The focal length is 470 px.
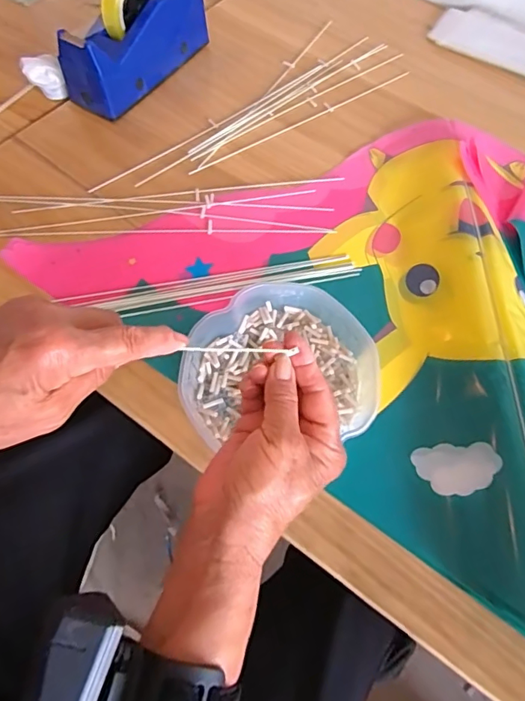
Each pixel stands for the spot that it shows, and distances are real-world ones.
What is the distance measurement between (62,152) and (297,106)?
29.4 centimetres

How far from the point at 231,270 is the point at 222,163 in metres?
0.151

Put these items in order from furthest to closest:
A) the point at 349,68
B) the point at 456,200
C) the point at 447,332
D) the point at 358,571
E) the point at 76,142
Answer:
the point at 349,68, the point at 76,142, the point at 456,200, the point at 447,332, the point at 358,571

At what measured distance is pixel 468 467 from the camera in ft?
1.284

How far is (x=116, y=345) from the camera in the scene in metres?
0.271

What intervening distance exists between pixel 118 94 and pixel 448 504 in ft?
1.804

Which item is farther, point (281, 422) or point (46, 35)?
point (46, 35)

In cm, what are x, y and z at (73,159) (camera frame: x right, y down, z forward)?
(-21.6, -22.2, 53.3)

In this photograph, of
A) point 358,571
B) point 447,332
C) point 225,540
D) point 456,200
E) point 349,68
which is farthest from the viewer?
point 349,68

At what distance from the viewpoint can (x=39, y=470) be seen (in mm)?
439

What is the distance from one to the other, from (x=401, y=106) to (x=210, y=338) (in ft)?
1.382

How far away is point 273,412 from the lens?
301mm

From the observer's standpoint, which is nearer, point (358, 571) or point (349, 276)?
point (358, 571)

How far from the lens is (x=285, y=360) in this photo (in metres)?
0.315

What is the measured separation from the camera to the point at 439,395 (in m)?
0.421

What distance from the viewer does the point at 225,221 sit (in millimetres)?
501

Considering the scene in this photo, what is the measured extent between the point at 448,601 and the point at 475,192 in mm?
387

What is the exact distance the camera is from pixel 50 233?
494mm

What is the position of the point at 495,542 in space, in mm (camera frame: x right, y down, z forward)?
(170, 134, 365)

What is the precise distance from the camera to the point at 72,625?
254mm

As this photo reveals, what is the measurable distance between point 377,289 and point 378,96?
1.020ft

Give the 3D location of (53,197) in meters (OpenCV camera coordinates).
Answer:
(-0.225, -0.169, 0.511)

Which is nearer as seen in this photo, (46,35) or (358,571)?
(358,571)
